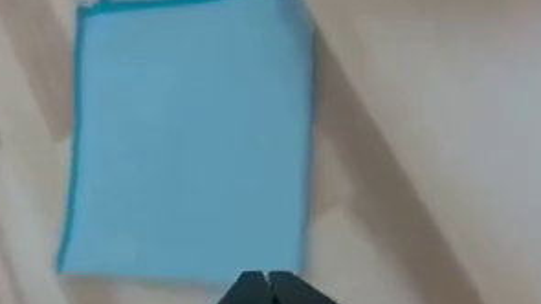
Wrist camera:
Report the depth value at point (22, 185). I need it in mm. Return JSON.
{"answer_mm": 449}

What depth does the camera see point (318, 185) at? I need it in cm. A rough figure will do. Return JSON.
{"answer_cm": 38}

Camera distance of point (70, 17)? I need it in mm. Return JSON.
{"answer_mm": 454}

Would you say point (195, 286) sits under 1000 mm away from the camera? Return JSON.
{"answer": true}

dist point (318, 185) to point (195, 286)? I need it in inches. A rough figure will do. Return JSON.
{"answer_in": 4}

